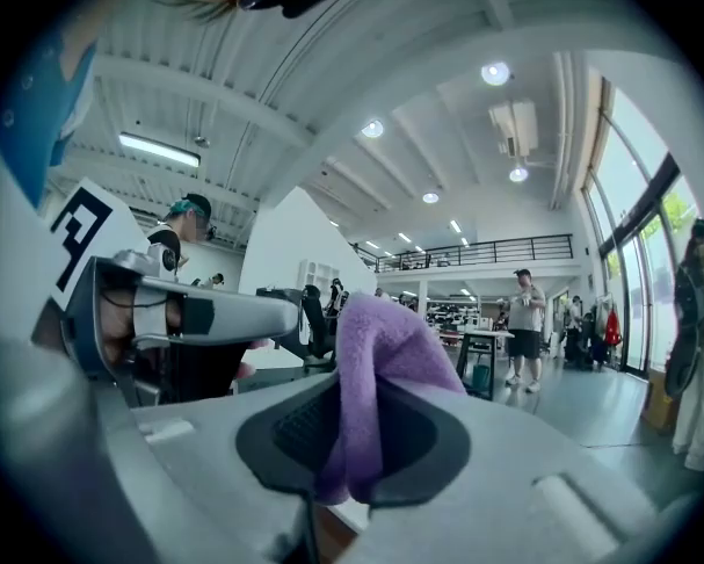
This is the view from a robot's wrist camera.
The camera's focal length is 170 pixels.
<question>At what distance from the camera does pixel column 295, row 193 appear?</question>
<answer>I'd estimate 3.761 metres.</answer>
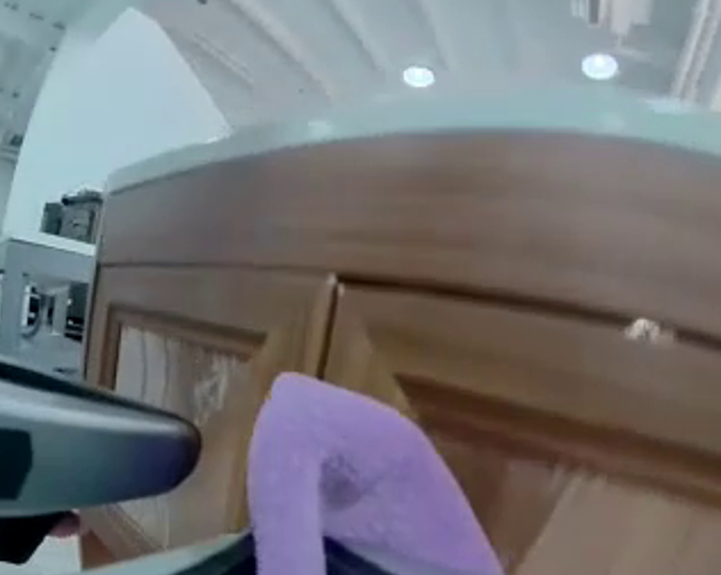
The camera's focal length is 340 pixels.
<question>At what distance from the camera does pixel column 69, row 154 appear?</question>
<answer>I'd estimate 2.296 metres.</answer>
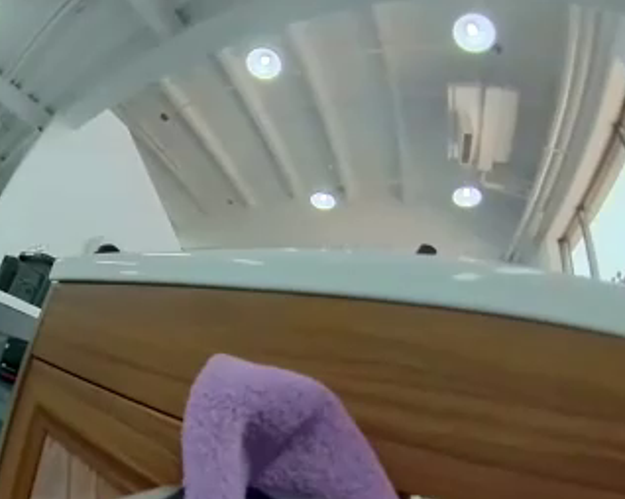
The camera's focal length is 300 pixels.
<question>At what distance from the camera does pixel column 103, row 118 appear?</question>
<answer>I'd estimate 3.246 metres.</answer>
